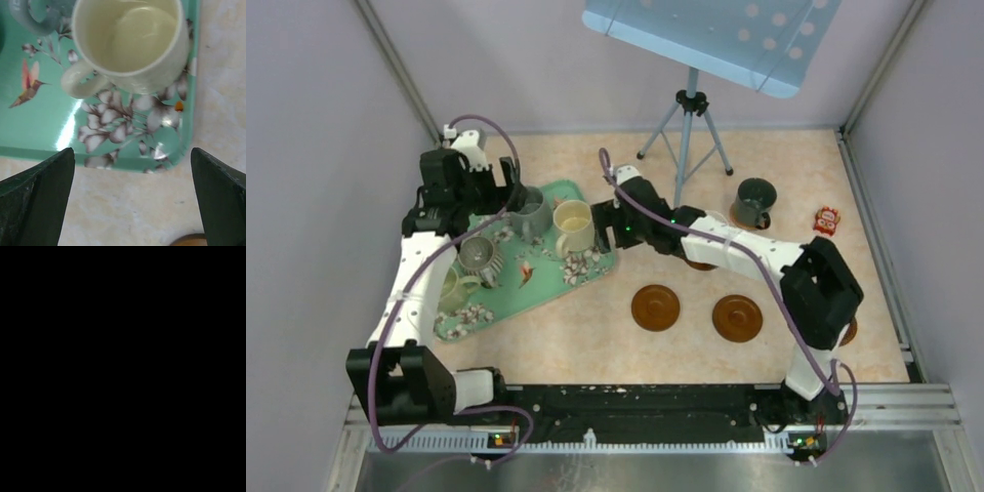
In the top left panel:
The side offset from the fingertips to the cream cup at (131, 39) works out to 0.004 metres to the left.
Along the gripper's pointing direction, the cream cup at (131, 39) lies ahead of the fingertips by 0.160 metres.
